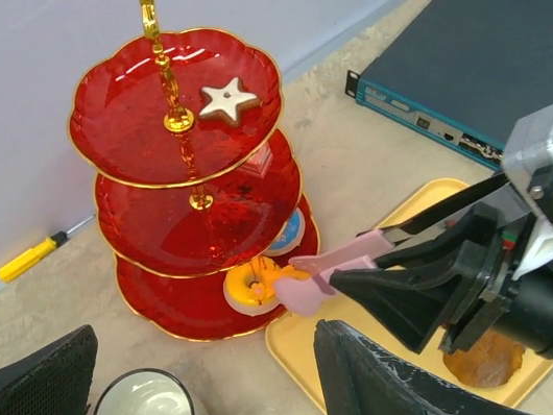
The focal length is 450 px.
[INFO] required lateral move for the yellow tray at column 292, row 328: right
